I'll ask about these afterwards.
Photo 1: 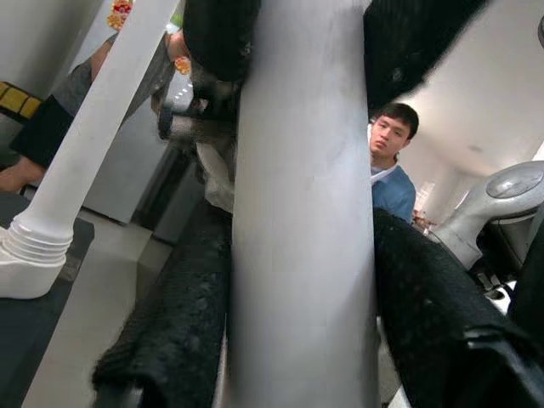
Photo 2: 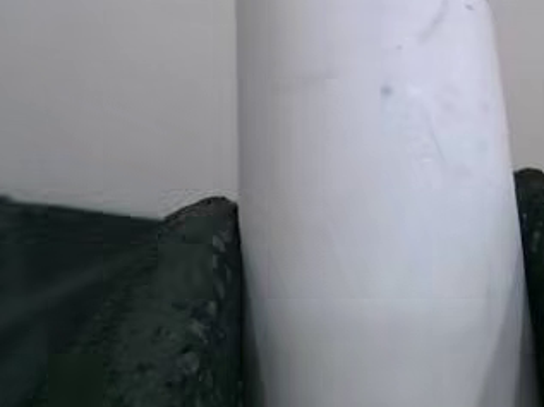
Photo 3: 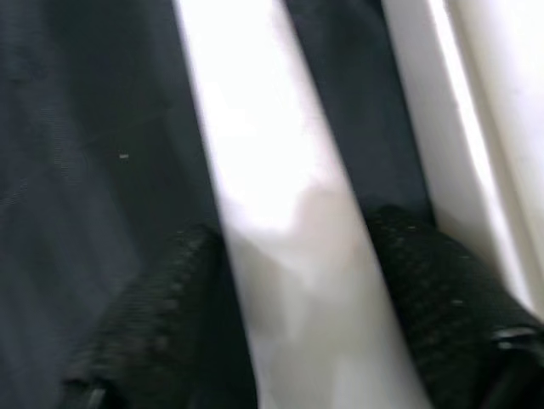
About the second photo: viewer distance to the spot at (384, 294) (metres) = 0.077
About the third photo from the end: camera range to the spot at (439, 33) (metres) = 0.071
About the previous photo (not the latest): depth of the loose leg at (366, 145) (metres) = 0.081
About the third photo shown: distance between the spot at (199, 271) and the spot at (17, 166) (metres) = 0.092
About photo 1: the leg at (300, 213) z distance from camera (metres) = 0.078
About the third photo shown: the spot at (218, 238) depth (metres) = 0.093
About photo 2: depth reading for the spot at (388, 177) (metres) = 0.080
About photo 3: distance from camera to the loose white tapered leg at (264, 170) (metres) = 0.090
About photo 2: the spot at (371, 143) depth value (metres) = 0.081
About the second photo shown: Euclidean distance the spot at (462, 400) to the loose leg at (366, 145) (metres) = 0.030
